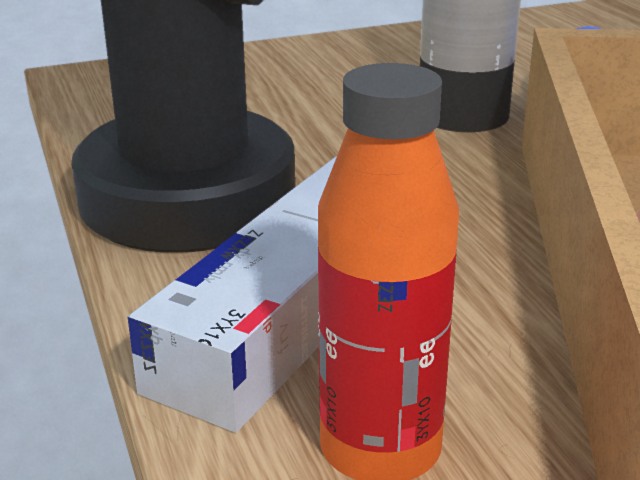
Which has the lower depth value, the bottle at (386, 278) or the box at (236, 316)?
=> The bottle
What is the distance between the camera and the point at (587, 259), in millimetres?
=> 382 millimeters
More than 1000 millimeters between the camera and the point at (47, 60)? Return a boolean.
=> True
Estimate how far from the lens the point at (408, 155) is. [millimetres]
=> 293 millimeters
